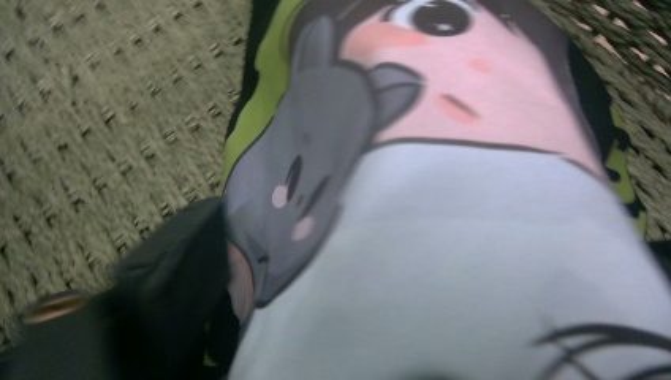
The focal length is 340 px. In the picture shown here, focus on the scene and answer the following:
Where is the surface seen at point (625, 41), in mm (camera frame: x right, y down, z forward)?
(120, -61, 141)

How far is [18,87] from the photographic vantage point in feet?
0.453

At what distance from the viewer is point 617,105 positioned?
14.3 centimetres

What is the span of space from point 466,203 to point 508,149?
12 millimetres

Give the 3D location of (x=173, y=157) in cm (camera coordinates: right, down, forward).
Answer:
(-6.3, -1.3, 13.2)

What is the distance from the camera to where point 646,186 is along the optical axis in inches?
5.25

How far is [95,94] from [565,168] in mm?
162

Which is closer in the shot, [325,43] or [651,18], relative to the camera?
[325,43]

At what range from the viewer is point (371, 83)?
0.061m

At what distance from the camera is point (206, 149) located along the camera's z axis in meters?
0.133

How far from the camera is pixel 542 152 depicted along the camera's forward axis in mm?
49

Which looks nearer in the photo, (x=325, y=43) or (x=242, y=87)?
(x=325, y=43)

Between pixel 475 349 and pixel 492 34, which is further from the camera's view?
pixel 492 34

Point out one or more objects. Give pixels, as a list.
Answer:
- pouch (442,238)

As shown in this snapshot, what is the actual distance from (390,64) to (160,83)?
114 millimetres

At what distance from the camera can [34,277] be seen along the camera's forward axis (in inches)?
4.66

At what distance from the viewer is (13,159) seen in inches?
5.07

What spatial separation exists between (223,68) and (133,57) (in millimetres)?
38
